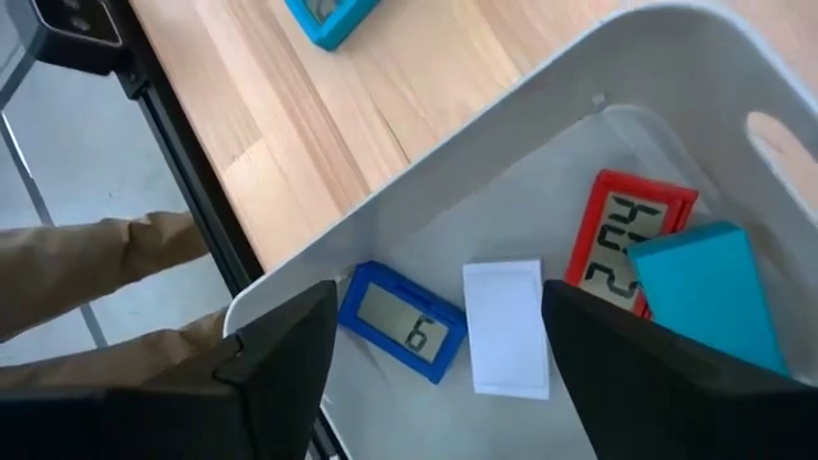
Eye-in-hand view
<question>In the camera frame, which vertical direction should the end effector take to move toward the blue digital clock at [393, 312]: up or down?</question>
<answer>Down.</answer>
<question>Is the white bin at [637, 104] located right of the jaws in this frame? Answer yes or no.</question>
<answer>Yes.</answer>
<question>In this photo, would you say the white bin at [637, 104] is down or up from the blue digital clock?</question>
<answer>Up.</answer>
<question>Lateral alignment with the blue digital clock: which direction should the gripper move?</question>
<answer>Left.</answer>
